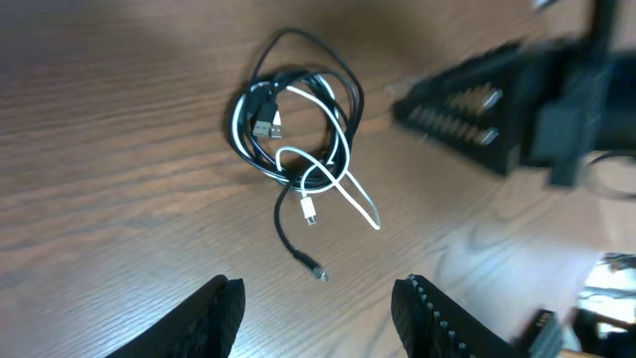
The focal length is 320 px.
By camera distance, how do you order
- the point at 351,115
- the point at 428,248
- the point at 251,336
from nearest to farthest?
the point at 251,336, the point at 351,115, the point at 428,248

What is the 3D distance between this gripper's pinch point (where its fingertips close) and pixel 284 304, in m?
0.224

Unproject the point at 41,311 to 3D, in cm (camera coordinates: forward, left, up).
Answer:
(21.0, 18.3, -8.7)

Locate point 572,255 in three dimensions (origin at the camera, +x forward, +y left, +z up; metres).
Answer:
(0.637, -0.504, -0.151)

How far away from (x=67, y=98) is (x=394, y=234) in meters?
0.333

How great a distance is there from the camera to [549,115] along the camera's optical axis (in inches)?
6.38

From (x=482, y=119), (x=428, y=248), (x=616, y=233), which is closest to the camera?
(x=482, y=119)

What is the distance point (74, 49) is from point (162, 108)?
7.0 centimetres

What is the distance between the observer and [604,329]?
1.608 meters

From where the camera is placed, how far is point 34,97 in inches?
8.61

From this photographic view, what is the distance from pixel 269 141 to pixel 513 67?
0.210m

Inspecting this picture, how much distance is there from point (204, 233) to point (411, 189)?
0.256 metres

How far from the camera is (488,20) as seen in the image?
0.554 meters

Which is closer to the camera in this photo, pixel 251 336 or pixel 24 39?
pixel 24 39

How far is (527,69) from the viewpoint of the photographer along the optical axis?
15.9 cm

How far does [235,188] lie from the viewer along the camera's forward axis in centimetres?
28.7

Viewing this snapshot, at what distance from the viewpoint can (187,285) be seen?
0.258 meters

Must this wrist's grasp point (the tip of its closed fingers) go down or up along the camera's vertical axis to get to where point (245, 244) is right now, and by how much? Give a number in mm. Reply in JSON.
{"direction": "down", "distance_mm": 24}

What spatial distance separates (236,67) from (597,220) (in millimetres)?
848

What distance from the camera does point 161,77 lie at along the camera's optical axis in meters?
0.264

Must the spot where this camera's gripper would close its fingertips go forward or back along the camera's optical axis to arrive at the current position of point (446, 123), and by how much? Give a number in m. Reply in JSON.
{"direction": "forward", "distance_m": 0.099}

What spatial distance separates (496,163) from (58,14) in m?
0.312

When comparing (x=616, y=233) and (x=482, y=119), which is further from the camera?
(x=616, y=233)

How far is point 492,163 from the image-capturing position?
180mm

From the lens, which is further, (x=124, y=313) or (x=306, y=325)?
(x=306, y=325)

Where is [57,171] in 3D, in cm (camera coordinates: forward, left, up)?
(22.1, 18.2, 0.5)

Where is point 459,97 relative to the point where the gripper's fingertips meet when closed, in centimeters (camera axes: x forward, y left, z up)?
(8.9, -8.0, 8.0)
